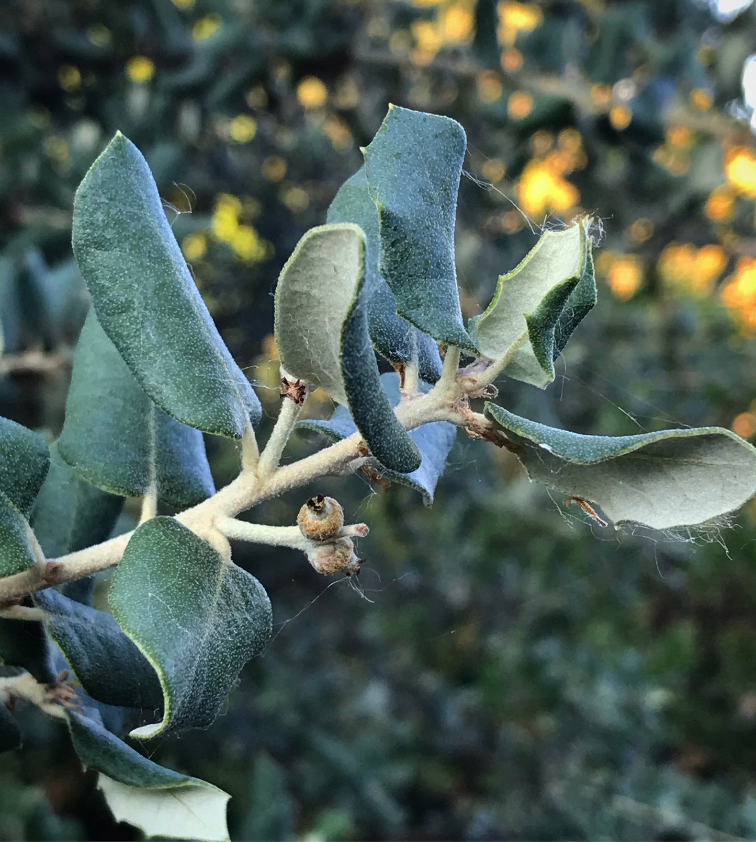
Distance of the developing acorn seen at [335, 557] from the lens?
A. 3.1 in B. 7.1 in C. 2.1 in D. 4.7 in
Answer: D
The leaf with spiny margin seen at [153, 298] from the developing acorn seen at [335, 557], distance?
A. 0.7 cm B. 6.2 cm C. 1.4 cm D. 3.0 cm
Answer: D
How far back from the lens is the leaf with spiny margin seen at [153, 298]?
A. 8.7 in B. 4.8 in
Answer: B
